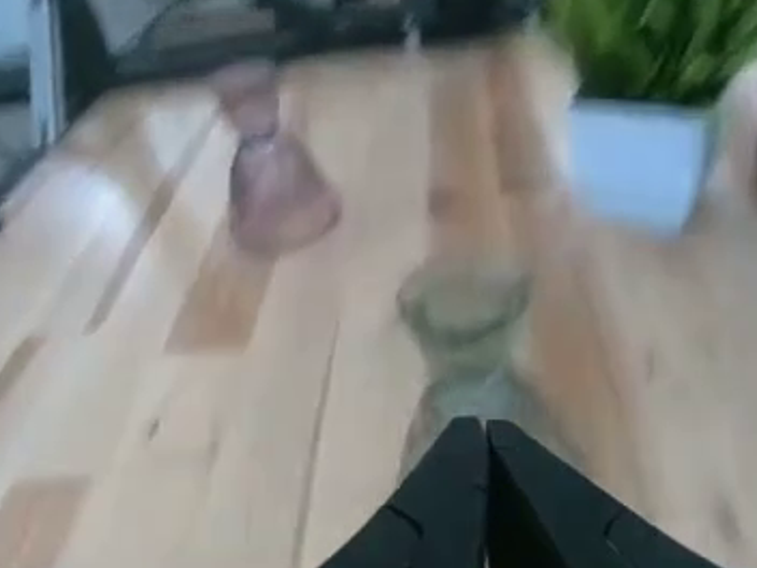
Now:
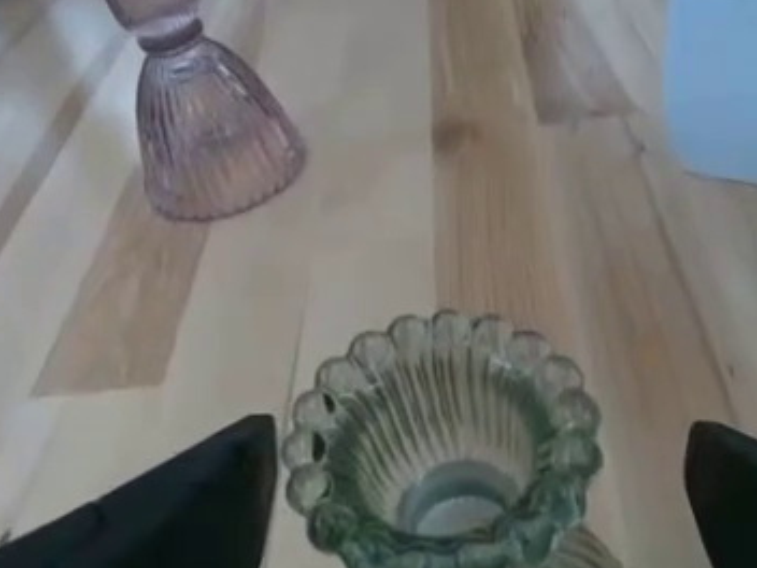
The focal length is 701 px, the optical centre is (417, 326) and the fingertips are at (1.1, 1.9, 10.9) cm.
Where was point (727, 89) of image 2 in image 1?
[609, 164]
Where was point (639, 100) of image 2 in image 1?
[568, 177]
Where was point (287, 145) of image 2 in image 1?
[327, 205]
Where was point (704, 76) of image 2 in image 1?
[595, 156]
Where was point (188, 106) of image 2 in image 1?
[267, 176]
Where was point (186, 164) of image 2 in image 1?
[262, 215]
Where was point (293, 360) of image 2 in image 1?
[333, 338]
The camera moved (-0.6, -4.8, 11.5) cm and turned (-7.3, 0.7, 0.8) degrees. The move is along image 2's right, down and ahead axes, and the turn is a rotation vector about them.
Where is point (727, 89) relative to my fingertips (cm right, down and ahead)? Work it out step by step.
Match in image 1: (609, 164)
Lens distortion: small
Corrected for the turn = (609, 164) rotated by (7.3, -0.7, -0.8) degrees = (604, 64)
Shift in x = 604 - 727 = -123 px
Pixels from centre = 604 - 417 = 187 px
Depth = (focal length * move right - pixels from centre * move ahead) / shift = (701 * (-0.6) - 187 * 11.5) / (-123) = (-420.6 - 2150.5) / (-123) = -2571.1 / (-123) = 20.9 cm
Right of the camera = (x - centre x) * depth / focal length = (727 - 417) * 20.9 / 701 = 9.2 cm
Down from the camera = (y - centre y) * depth / focal length = (89 - 326) * 20.9 / 701 = -7.1 cm
Offset = (right, down, depth) - fingertips = (9.2, -7.1, 20.9) - (1.1, 1.9, 10.9) = (8.1, -9.0, 10.0) cm
Between the fingers? no
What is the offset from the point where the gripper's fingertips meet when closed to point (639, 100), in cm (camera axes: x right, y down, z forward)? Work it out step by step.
Match in image 1: (568, 177)
Lens distortion: small
Corrected for the turn = (568, 177) rotated by (7.3, -0.7, -0.8) degrees = (562, 79)
Shift in x = 562 - 639 = -77 px
Pixels from centre = 562 - 417 = 145 px
Depth = (focal length * move right - pixels from centre * move ahead) / shift = (701 * (-0.6) - 145 * 11.5) / (-77) = (-420.6 - 1667.5) / (-77) = -2088.1 / (-77) = 27.1 cm
Right of the camera = (x - centre x) * depth / focal length = (639 - 417) * 27.1 / 701 = 8.6 cm
Down from the camera = (y - centre y) * depth / focal length = (100 - 326) * 27.1 / 701 = -8.7 cm
Offset = (right, down, depth) - fingertips = (8.6, -8.7, 27.1) - (1.1, 1.9, 10.9) = (7.5, -10.6, 16.2) cm
Between the fingers? no
